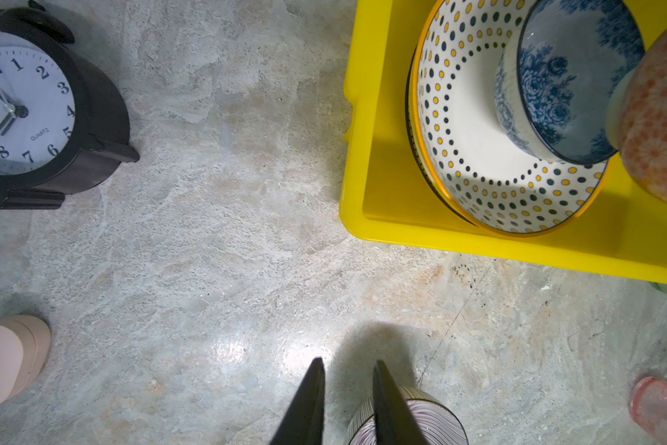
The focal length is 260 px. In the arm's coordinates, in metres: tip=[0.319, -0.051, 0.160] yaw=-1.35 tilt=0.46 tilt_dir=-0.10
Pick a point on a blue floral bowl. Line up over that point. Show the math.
Blue floral bowl: pixel (561, 72)
Going straight down, the gripper lands at: (319, 275)
Offset right in the picture: about 0.204 m
Offset up in the picture: about 0.168 m
Picture right, in the arm's axes = (cos(yaw), sin(yaw)) = (cos(-1.35), sin(-1.35)) = (0.219, -0.976)
Picture up, in the arm's axes = (-sin(yaw), cos(yaw)) = (0.976, 0.219)
Move = offset right * picture right + offset up * picture up = 0.204 * (0.219, -0.976) + 0.168 * (0.976, 0.219) = (0.209, -0.162) m
Goal = tip + move = (0.319, -0.051) + (0.209, -0.162) = (0.528, -0.213) m
Distance to move = sqrt(0.209^2 + (-0.162)^2) = 0.264 m
Lined up already (within 0.02 m)? 0.264 >= 0.02, so no
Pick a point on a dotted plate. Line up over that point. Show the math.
Dotted plate: pixel (505, 190)
Going straight down, the gripper lands at: (319, 275)
Offset right in the picture: about 0.169 m
Offset up in the picture: about 0.076 m
Picture right, in the arm's axes = (cos(yaw), sin(yaw)) = (cos(-1.35), sin(-1.35)) = (0.219, -0.976)
Picture up, in the arm's axes = (-sin(yaw), cos(yaw)) = (0.976, 0.219)
Move = offset right * picture right + offset up * picture up = 0.169 * (0.219, -0.976) + 0.076 * (0.976, 0.219) = (0.111, -0.148) m
Goal = tip + move = (0.319, -0.051) + (0.111, -0.148) = (0.430, -0.199) m
Distance to move = sqrt(0.111^2 + (-0.148)^2) = 0.185 m
Lined up already (within 0.02 m)? 0.185 >= 0.02, so no
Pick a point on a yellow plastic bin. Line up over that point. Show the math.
Yellow plastic bin: pixel (636, 238)
Going straight down, the gripper lands at: (319, 275)
Offset right in the picture: about 0.356 m
Offset up in the picture: about 0.030 m
Picture right, in the arm's axes = (cos(yaw), sin(yaw)) = (cos(-1.35), sin(-1.35)) = (0.219, -0.976)
Picture up, in the arm's axes = (-sin(yaw), cos(yaw)) = (0.976, 0.219)
Move = offset right * picture right + offset up * picture up = 0.356 * (0.219, -0.976) + 0.030 * (0.976, 0.219) = (0.107, -0.341) m
Goal = tip + move = (0.319, -0.051) + (0.107, -0.341) = (0.426, -0.392) m
Distance to move = sqrt(0.107^2 + (-0.341)^2) = 0.357 m
Lined up already (within 0.02 m)? 0.357 >= 0.02, so no
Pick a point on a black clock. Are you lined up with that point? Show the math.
Black clock: pixel (58, 112)
Going straight down, the gripper lands at: (319, 275)
Offset right in the picture: about -0.185 m
Offset up in the picture: about 0.121 m
Picture right, in the arm's axes = (cos(yaw), sin(yaw)) = (cos(-1.35), sin(-1.35)) = (0.219, -0.976)
Picture up, in the arm's axes = (-sin(yaw), cos(yaw)) = (0.976, 0.219)
Move = offset right * picture right + offset up * picture up = -0.185 * (0.219, -0.976) + 0.121 * (0.976, 0.219) = (0.078, 0.207) m
Goal = tip + move = (0.319, -0.051) + (0.078, 0.207) = (0.397, 0.156) m
Distance to move = sqrt(0.078^2 + 0.207^2) = 0.221 m
Lined up (within 0.02 m)? 0.221 >= 0.02, so no
